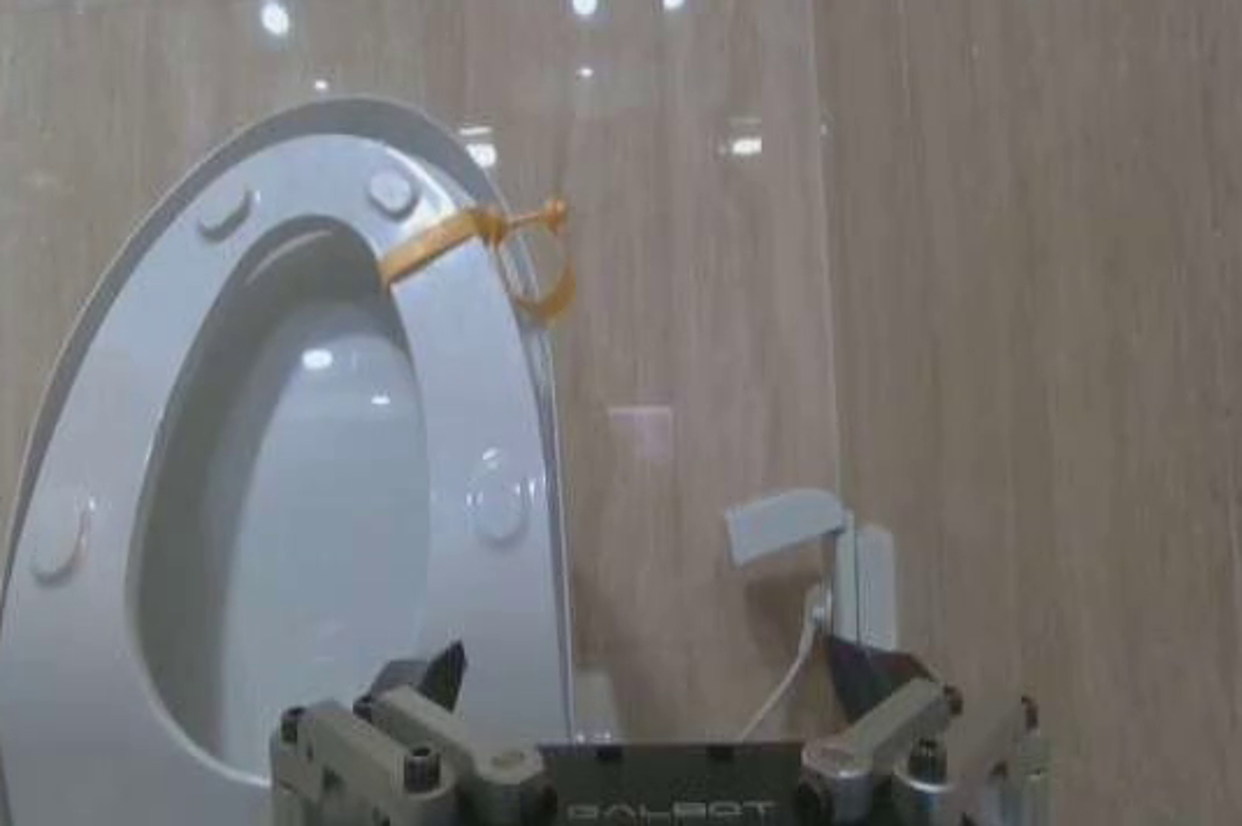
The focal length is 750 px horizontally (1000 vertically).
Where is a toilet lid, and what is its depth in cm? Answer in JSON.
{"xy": [377, 493], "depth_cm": 56.2}
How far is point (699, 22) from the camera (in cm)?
87.5
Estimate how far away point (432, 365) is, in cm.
51.0
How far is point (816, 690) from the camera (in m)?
0.79
